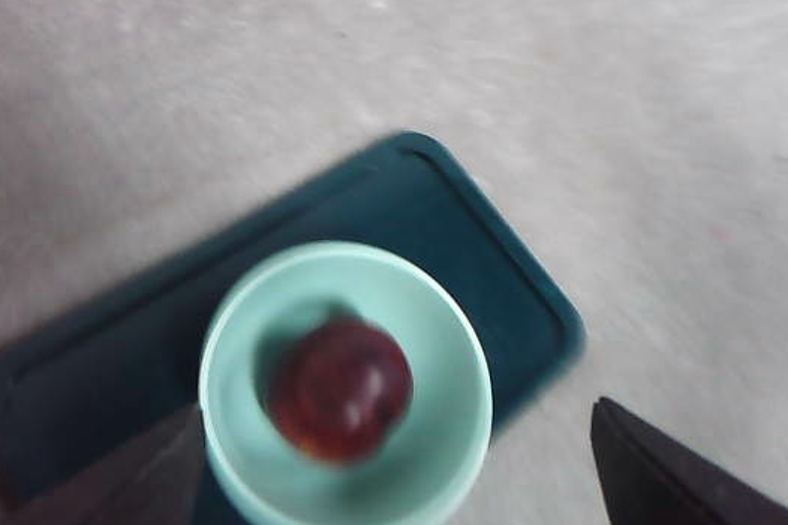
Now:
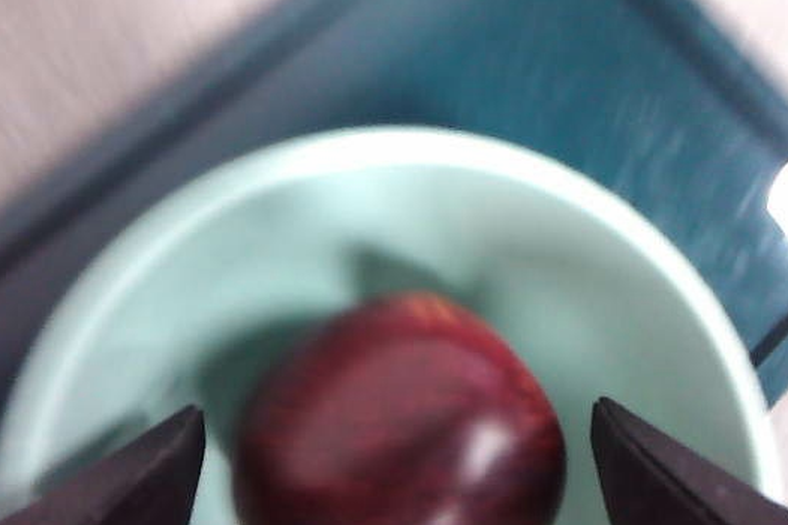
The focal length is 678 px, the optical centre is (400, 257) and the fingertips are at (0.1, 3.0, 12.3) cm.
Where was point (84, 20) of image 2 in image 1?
[204, 187]
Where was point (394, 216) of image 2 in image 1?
[353, 284]
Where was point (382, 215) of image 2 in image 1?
[348, 283]
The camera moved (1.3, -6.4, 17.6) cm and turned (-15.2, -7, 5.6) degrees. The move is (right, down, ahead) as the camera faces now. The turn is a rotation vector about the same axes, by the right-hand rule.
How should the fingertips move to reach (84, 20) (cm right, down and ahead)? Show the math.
Same point in image 1: (204, 187)
Lens distortion: small
With the camera's turn undone = (204, 187) rotated by (15.2, 7, -5.6) degrees = (267, 17)
Parallax in x = 267 - 84 = 183 px
Pixels from centre = 267 - 400 = -133 px
Depth = (focal length · move right - pixels from centre · move ahead) / parallax = (678 · 1.3 - (-133) · 17.6) / 183 = (881.4 - (-2340.8)) / 183 = 3222.2 / 183 = 17.6 cm
Right of the camera = (x - centre x) · depth / focal length = (84 - 400) · 17.6 / 678 = -8.2 cm
Down from the camera = (y - centre y) · depth / focal length = (20 - 257) · 17.6 / 678 = -6.2 cm
Offset = (right, down, depth) - fingertips = (-8.2, -6.2, 17.6) - (0.1, 3.0, 12.3) = (-8.3, -9.2, 5.3) cm
Would the fingertips close on that exact spot? no
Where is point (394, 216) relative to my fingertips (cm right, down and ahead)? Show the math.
Same point in image 1: (353, 284)
Lens distortion: small
With the camera's turn undone = (353, 284) rotated by (15.2, 7, -5.6) degrees = (430, 102)
Parallax in y = 102 - 216 = -114 px
Pixels from centre = 102 - 257 = -155 px
Depth = (focal length · move down - pixels from centre · move ahead) / parallax = (678 · (-6.4) - (-155) · 17.6) / (-114) = (-4339.2 - (-2728)) / (-114) = -1611.2 / (-114) = 14.1 cm
Right of the camera = (x - centre x) · depth / focal length = (394 - 400) · 14.1 / 678 = -0.1 cm
Down from the camera = (y - centre y) · depth / focal length = (216 - 257) · 14.1 / 678 = -0.9 cm
Offset = (right, down, depth) - fingertips = (-0.1, -0.9, 14.1) - (0.1, 3.0, 12.3) = (-0.2, -3.9, 1.8) cm
Would the fingertips close on that exact spot? no
